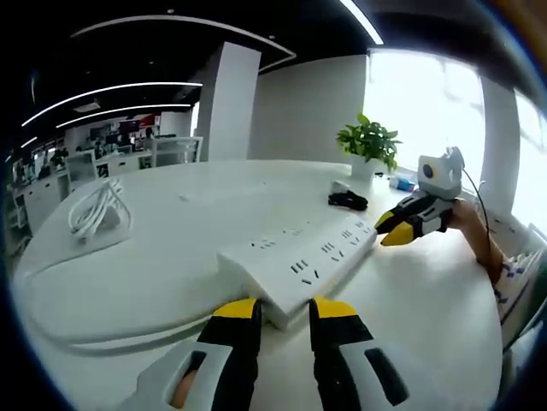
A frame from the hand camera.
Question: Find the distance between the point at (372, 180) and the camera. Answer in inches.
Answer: About 35.7 in

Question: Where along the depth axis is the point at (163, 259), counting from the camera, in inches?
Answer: About 6.5 in

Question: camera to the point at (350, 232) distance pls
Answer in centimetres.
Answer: About 21.0 cm

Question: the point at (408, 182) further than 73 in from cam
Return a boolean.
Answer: False

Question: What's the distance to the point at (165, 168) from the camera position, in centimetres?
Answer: About 63.3 cm

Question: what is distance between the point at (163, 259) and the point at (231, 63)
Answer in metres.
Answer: About 3.057 m

